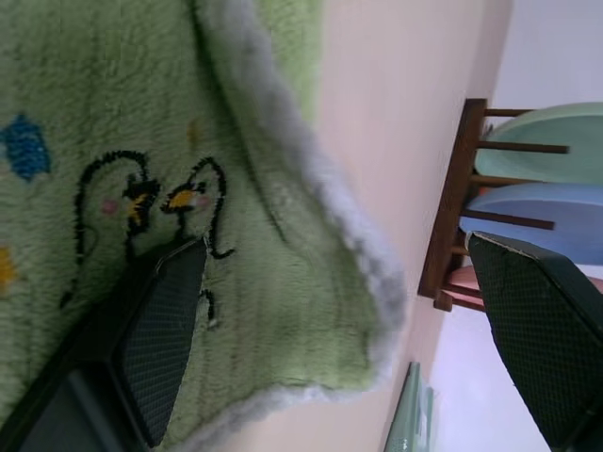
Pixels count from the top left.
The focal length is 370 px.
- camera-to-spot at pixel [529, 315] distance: 7 centimetres
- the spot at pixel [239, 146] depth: 10 centimetres
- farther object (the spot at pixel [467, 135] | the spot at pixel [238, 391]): the spot at pixel [467, 135]
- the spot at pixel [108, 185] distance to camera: 7 centimetres
